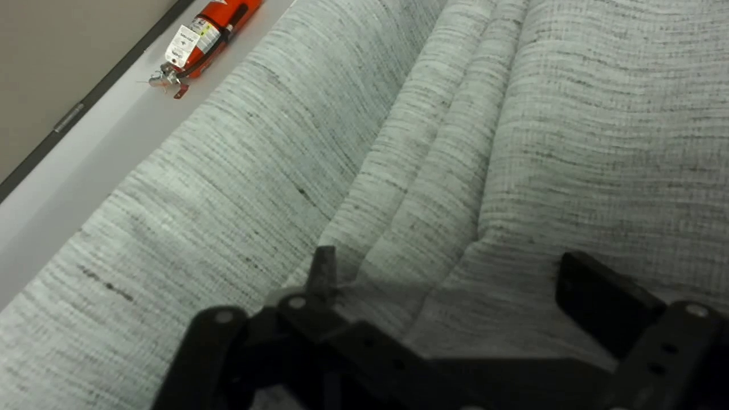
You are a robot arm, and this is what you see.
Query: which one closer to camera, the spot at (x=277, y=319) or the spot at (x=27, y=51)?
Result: Looking at the spot at (x=277, y=319) and the spot at (x=27, y=51), the camera sits closer to the spot at (x=277, y=319).
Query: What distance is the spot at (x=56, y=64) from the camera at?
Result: By my estimate, the spot at (x=56, y=64) is 138.7 cm from the camera.
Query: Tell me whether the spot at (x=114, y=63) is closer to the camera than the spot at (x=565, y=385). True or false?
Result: false
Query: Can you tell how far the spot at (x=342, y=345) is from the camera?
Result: In this image, the depth of the spot at (x=342, y=345) is roughly 9.1 cm.
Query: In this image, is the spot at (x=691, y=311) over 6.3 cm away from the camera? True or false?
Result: true
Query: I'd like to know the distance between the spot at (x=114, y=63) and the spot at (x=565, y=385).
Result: Straight-line distance, the spot at (x=114, y=63) to the spot at (x=565, y=385): 188.2 cm.
